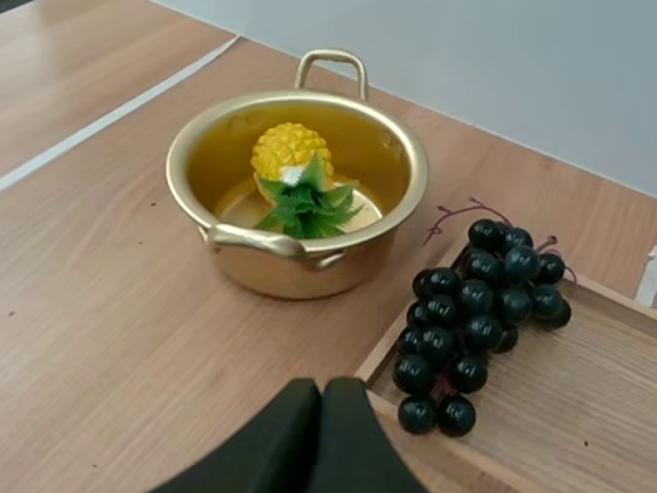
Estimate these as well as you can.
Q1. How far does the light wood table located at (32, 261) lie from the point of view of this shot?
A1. around 44.5 cm

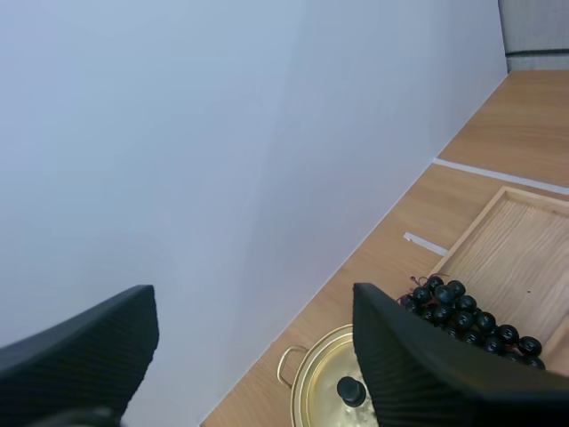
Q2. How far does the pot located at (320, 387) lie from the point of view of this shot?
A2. around 36.8 cm

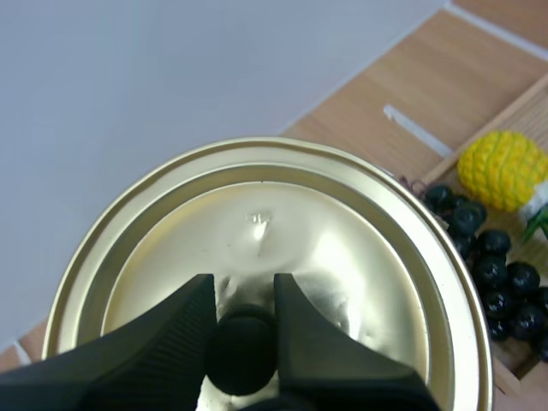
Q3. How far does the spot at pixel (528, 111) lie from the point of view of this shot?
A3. around 32.6 cm

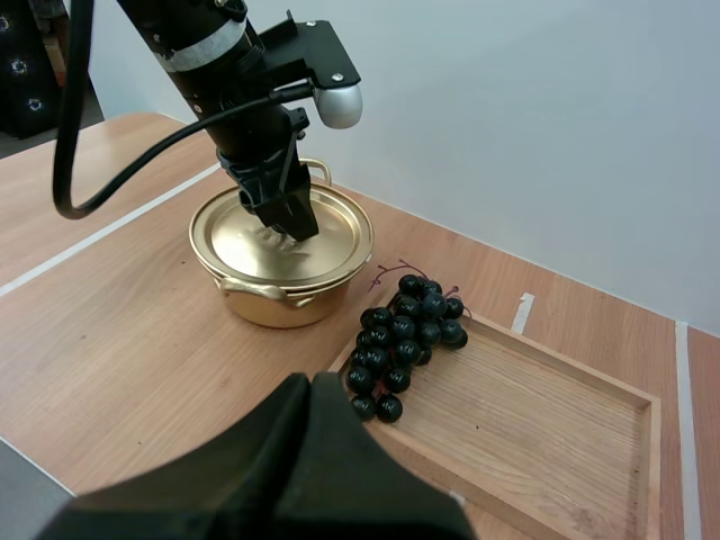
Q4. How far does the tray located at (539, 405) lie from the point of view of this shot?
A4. around 37.8 cm

